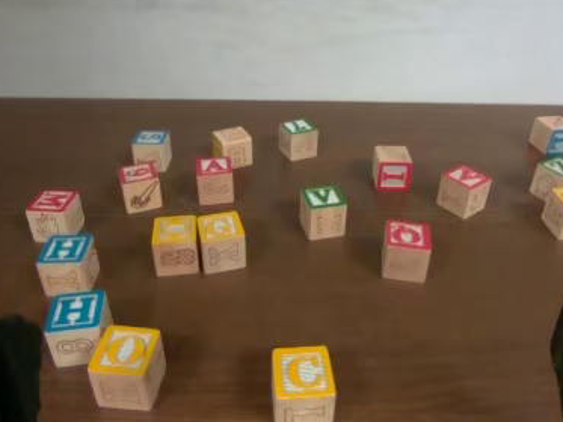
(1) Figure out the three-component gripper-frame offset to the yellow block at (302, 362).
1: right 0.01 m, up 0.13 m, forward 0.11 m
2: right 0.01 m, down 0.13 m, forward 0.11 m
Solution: 2: right 0.01 m, down 0.13 m, forward 0.11 m
